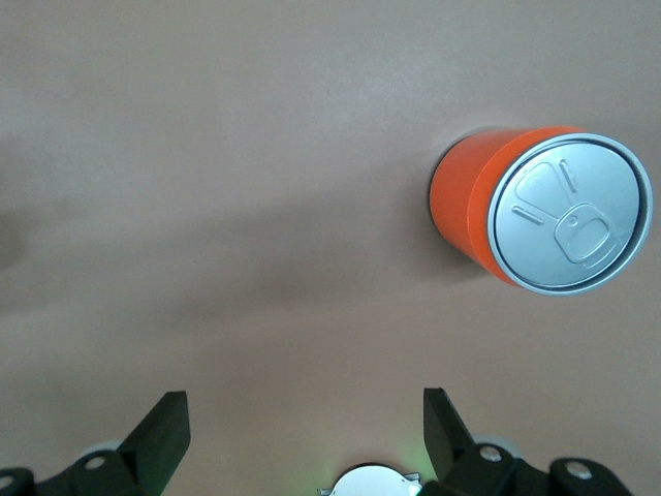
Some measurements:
TCP correction for the orange can (centimeters; use signs: + is left and up) = [-22.7, 7.6]
the orange can ahead of fingertips along the gripper's pointing direction (centimeters) = 24.0
